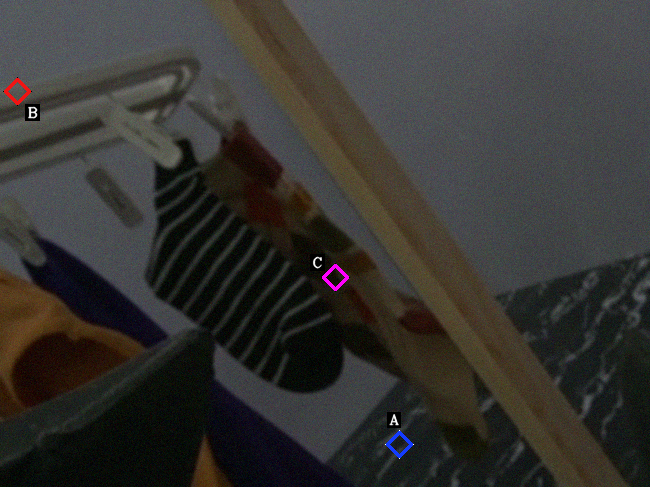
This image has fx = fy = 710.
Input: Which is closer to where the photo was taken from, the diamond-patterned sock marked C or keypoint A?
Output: diamond-patterned sock marked C
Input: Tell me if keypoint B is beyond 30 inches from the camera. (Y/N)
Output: N
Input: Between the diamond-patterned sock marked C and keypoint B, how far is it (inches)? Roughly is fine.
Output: 9
